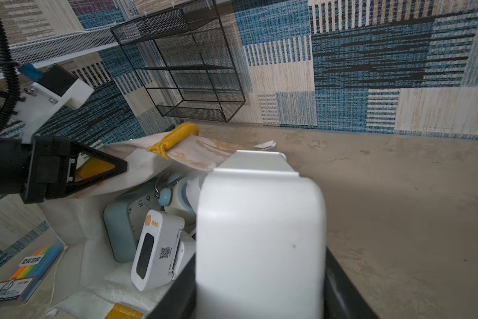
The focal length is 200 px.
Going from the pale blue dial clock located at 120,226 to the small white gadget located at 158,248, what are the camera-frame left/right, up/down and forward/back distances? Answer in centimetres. 7.7 right, 1.8 down, 3.1 back
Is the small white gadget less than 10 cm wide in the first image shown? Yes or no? Yes.
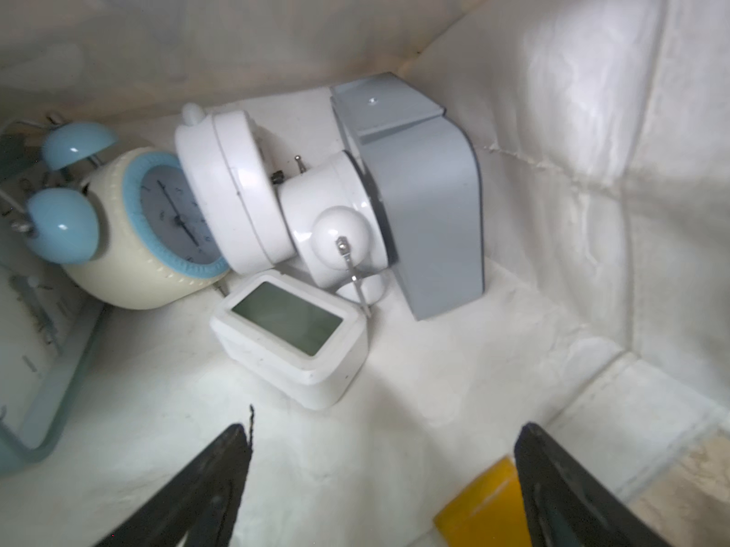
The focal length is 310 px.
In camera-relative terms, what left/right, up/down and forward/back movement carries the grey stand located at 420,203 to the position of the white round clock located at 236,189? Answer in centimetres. 9.5 left, 1.3 up, 3.1 forward
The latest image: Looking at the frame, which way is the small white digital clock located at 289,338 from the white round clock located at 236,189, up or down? down
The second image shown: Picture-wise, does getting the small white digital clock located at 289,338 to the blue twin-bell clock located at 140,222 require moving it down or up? up
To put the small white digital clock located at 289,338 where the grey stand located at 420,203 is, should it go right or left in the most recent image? right
